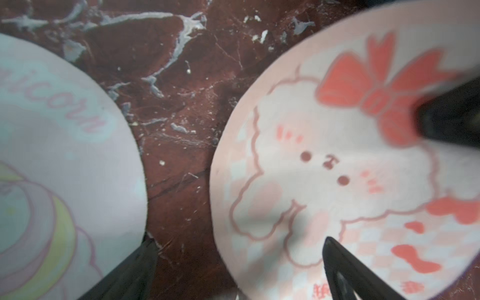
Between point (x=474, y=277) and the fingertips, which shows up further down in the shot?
point (x=474, y=277)
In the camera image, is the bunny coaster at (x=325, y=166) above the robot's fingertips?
yes
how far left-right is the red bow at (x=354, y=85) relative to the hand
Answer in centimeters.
right 5.4 centimeters
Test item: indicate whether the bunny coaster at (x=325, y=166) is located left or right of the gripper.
right
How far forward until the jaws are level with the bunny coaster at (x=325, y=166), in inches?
0.8 inches
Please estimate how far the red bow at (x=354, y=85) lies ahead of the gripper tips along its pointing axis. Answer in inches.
0.8 inches
